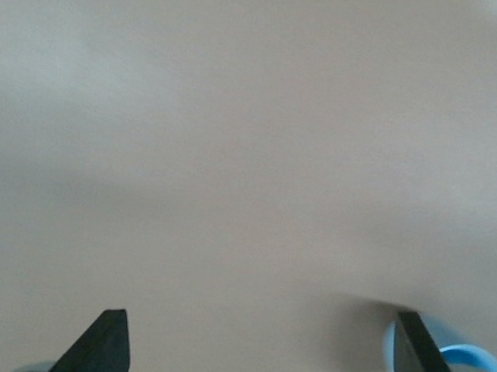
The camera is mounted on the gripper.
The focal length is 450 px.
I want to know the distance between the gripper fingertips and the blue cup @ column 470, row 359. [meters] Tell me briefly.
I'd put it at 0.275 metres.
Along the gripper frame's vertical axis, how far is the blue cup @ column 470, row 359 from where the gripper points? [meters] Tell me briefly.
Go 0.113 metres down.
